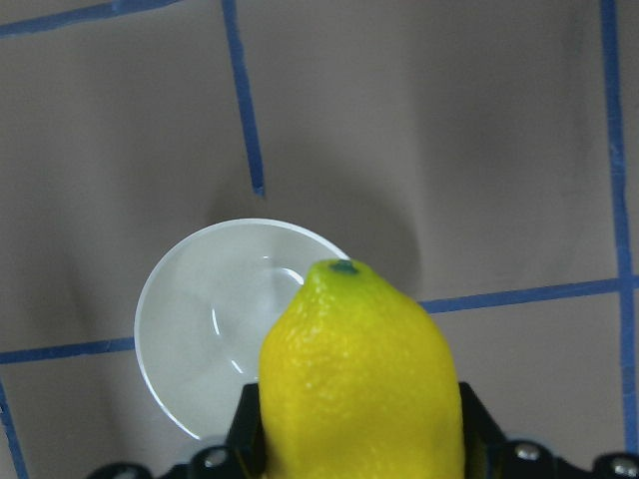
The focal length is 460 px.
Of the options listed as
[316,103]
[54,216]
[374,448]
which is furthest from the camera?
[54,216]

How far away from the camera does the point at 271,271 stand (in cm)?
33.9

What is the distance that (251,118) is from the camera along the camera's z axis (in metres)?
0.322

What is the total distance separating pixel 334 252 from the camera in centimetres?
26.3

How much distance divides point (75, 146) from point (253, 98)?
0.134 meters

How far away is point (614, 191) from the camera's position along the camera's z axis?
1.026 ft

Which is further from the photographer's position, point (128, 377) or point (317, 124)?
point (128, 377)

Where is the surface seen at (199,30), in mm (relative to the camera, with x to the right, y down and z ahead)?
(-83, -141, 314)

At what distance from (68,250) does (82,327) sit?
6.1 centimetres

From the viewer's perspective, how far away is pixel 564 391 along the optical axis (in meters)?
0.340

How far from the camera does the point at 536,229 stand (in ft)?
1.053

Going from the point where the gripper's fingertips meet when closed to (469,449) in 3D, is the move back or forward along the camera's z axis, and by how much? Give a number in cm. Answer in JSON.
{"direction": "back", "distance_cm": 3.0}

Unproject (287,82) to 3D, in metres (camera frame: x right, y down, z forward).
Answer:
(-0.023, -0.107, 0.316)

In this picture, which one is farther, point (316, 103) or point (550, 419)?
point (550, 419)

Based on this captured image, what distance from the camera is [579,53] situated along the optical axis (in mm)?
299

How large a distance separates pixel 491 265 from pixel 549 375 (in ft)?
0.309

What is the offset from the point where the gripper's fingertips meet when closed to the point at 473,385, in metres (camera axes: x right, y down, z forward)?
(0.101, 0.051, 0.184)

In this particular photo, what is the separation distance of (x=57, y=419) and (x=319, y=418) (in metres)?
0.349

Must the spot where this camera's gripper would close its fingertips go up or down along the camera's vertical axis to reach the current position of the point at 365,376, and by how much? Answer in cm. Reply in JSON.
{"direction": "up", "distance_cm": 2.2}

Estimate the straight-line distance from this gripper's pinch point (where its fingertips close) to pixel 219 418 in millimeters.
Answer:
178

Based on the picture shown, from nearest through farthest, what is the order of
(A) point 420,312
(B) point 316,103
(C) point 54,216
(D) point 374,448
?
(D) point 374,448, (A) point 420,312, (B) point 316,103, (C) point 54,216

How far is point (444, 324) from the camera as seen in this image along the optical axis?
338mm

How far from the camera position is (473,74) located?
30.6 centimetres

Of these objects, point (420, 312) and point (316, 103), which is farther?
point (316, 103)

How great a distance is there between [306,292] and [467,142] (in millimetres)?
229

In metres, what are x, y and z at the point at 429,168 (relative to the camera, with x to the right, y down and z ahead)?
(0.074, -0.049, 0.319)

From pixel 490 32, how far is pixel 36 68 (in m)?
0.312
